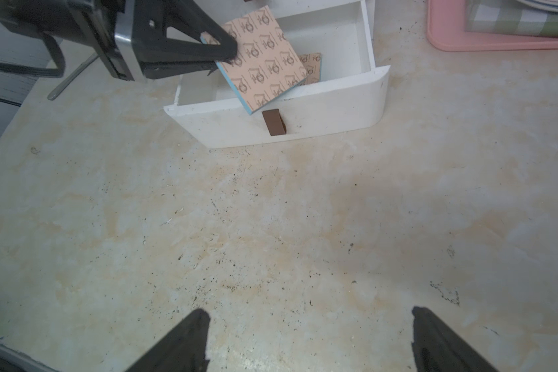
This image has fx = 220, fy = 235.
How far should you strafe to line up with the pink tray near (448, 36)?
Right by 17.9 cm.

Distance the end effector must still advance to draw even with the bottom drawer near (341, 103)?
19.4 cm.

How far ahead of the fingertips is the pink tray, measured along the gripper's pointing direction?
29.5 cm.

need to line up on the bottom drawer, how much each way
Right by 2.6 cm, up by 4.8 cm.

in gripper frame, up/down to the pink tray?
Up by 11.7 cm.

